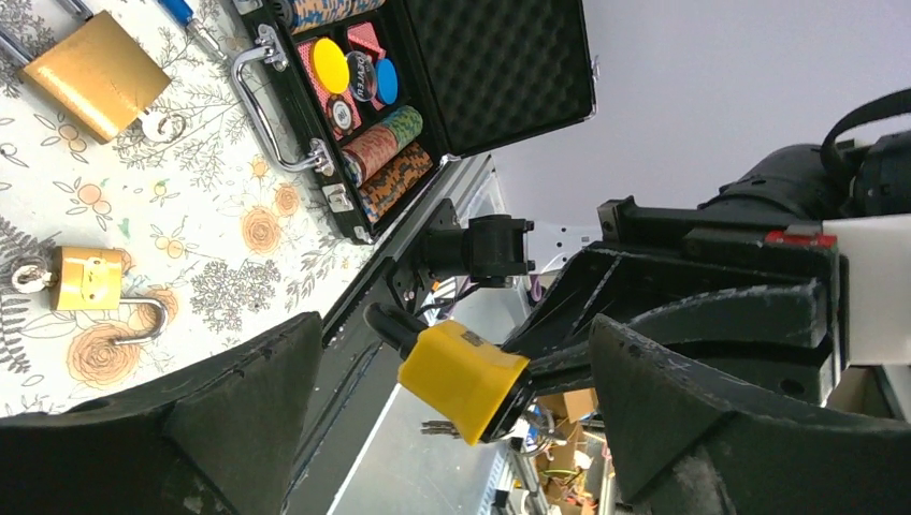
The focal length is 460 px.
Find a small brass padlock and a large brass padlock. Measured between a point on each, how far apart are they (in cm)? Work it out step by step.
Small brass padlock: at (81, 278), depth ≈ 26.2 cm
Large brass padlock: at (96, 74), depth ≈ 26.8 cm
Offset across the image ≈ 12.0 cm
Depth offset = 26.8 - 26.2 = 0.6 cm
Distance = sqrt(offset across the image^2 + depth offset^2) = sqrt(12.0^2 + 0.6^2) = 12.0 cm
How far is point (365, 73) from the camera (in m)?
0.495
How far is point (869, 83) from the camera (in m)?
0.618
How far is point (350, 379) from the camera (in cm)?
48.6
